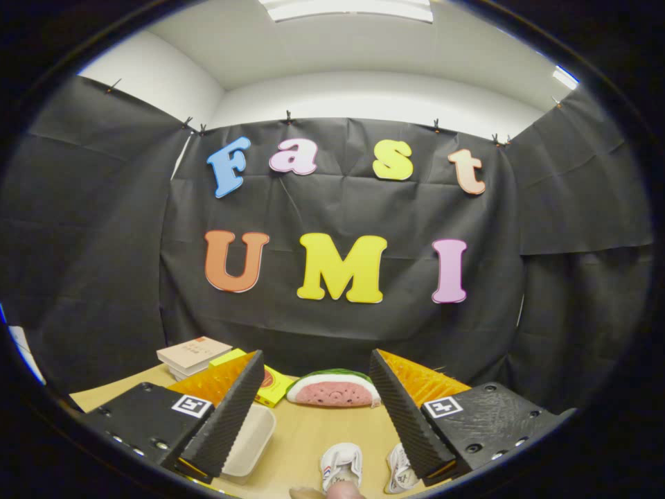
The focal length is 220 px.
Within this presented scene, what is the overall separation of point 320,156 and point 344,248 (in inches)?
20.33

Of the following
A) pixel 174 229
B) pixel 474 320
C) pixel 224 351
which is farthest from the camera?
pixel 174 229

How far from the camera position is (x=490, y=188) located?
2.774 ft

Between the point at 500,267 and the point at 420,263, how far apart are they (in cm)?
42.1

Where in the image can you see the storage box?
[250,440]

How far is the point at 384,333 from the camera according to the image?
0.825m

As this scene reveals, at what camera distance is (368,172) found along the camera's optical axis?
93.1cm

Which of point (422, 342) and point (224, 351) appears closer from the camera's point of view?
point (224, 351)

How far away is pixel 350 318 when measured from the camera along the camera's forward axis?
0.852 metres

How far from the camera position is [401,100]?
104.9 centimetres

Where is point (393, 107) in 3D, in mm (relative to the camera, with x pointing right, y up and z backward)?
(379, 989, -1042)

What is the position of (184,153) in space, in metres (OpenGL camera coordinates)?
(-0.872, 0.663, -0.987)

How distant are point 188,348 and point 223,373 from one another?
2.521 ft

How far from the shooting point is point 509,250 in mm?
804

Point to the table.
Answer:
[305, 433]

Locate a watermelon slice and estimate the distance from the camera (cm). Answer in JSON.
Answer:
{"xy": [333, 389], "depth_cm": 52.2}

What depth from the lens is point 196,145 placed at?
1025 millimetres

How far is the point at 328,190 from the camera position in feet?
3.068

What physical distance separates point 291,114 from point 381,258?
3.640 feet

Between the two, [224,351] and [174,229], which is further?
[174,229]
